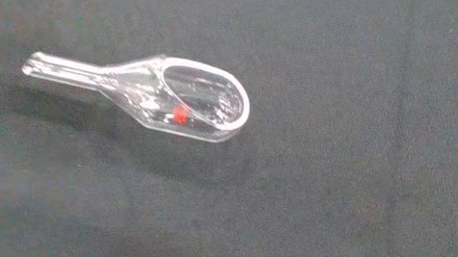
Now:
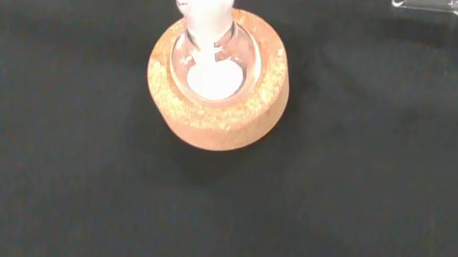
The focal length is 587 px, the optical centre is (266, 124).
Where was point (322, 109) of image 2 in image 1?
out of view
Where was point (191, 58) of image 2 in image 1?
out of view
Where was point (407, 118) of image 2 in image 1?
[8, 220]
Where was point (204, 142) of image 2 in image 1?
out of view
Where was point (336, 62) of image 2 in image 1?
out of view
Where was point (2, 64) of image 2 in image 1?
out of view
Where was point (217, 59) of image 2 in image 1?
out of view
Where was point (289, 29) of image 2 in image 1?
out of view
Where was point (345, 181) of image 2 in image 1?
out of view
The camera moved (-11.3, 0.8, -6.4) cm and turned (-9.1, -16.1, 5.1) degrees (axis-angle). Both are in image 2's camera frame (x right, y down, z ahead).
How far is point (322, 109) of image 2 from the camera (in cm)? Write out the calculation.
Same point in image 1: out of view, so can't triangulate
Depth ≈ 34.5 cm
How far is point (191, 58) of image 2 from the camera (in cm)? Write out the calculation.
Same point in image 1: out of view, so can't triangulate
Depth ≈ 31.4 cm
